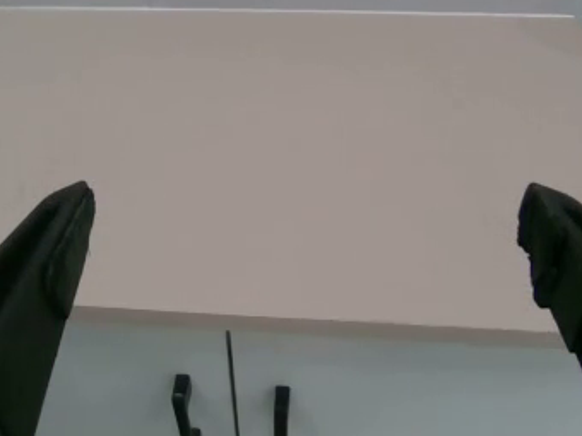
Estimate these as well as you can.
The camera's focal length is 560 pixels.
| estimated depth of the point at (343, 226) | 43 cm |
| distance between the point at (343, 226) and the point at (125, 199) | 18 cm |
| Euclidean the point at (206, 402)–the point at (445, 117) | 35 cm |
| the point at (444, 164) distance from the point at (235, 286) | 22 cm |
